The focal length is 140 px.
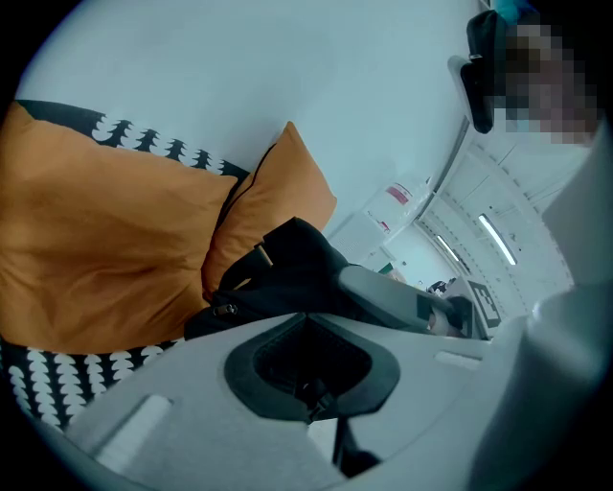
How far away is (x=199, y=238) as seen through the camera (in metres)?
0.264

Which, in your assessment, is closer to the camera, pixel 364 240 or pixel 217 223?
pixel 217 223

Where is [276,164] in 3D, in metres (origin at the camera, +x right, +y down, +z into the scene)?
(-0.081, -0.212, 0.360)

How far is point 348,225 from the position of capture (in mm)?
1162

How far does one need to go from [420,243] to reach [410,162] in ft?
18.121

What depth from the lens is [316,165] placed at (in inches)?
18.19

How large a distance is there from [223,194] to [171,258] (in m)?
0.177

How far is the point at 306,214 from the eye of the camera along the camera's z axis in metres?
0.470

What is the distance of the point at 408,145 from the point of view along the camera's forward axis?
83.8cm

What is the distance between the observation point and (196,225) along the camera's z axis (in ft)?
0.810

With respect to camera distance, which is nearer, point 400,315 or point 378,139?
point 400,315

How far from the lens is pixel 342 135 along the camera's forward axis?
1.715 feet

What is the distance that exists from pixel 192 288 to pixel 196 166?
28.7 cm

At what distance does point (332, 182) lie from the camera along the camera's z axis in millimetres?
734

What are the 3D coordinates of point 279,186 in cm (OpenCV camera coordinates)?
(-7.3, -15.2, 37.2)

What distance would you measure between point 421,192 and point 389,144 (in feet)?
1.634

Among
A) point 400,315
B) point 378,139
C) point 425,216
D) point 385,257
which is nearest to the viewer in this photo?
point 400,315
